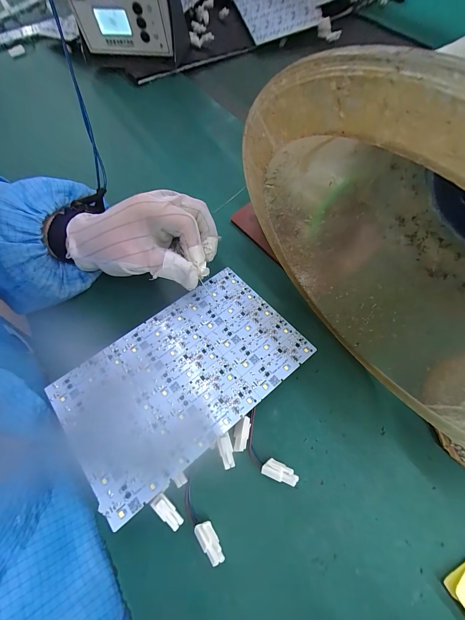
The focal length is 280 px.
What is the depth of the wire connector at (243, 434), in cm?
21.7
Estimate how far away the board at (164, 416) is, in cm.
23.3
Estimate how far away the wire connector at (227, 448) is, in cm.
21.0
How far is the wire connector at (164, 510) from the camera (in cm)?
19.4
